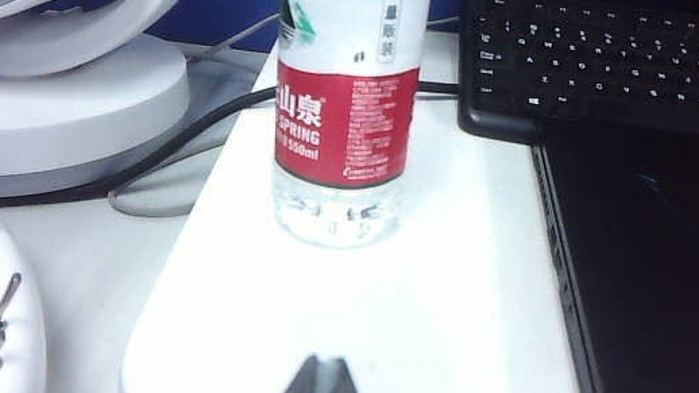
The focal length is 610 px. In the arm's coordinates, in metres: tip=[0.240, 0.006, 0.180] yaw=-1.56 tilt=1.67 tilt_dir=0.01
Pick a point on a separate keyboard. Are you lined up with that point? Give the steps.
Separate keyboard: at (543, 58)
Going straight down, the gripper lands: below the picture
Gap right in the picture ≈ 0.128 m
Gap up in the picture ≈ 0.354 m
Picture right, in the arm's axes = (cos(yaw), sin(yaw)) = (cos(-1.56), sin(-1.56)) = (0.011, -1.000)
Picture up, in the arm's axes = (-sin(yaw), cos(yaw)) = (1.000, 0.011)
Move = gap right · picture right + gap up · picture up = 0.128 · (0.011, -1.000) + 0.354 · (1.000, 0.011) = (0.355, -0.124) m
New position = tip + move = (0.240, 0.006) + (0.355, -0.124) = (0.595, -0.118) m
Length of the move = √(0.355² + (-0.124)²) = 0.376 m
Lined up (within 0.02 m)? 0.376 ≥ 0.02, so no
